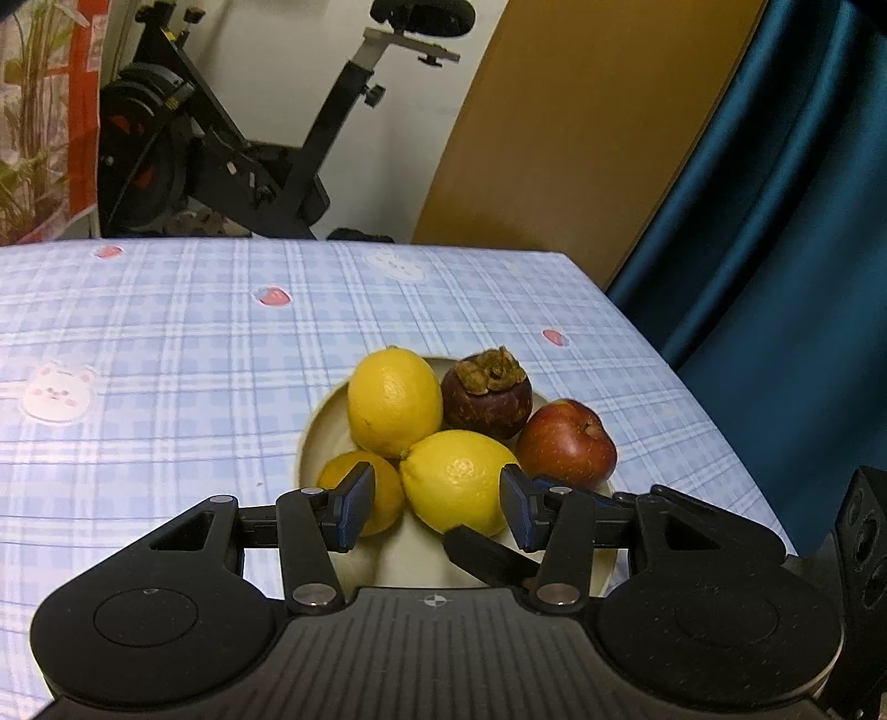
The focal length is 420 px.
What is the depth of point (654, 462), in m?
0.326
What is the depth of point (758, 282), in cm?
39.4
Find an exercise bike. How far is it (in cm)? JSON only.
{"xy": [171, 146], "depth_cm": 75.1}
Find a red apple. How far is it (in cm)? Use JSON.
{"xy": [565, 441], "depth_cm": 22.4}
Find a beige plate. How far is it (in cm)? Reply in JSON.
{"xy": [404, 556], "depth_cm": 20.4}
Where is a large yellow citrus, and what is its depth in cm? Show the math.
Position in the image: (395, 403)
Endpoints: (393, 347), (396, 457)
Span in the image = √((396 − 393)² + (457 − 347)²) = 110 px
True span ≈ 6.0 cm
Distance from the camera = focal length × true span ÷ span in the image = 420 × 6.0 ÷ 110 = 22.9 cm
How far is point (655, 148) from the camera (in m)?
0.451
